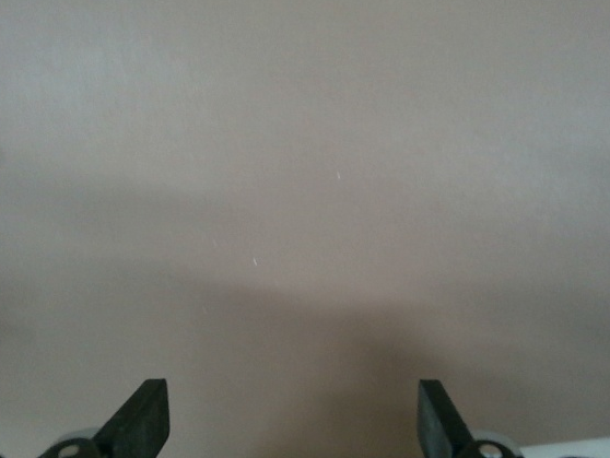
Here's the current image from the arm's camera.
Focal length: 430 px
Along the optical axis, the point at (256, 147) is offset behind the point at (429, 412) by 206 millimeters.
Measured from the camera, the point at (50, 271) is 359 millimeters away.
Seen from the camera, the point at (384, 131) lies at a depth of 329 millimeters.
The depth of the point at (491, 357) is 340 millimeters.
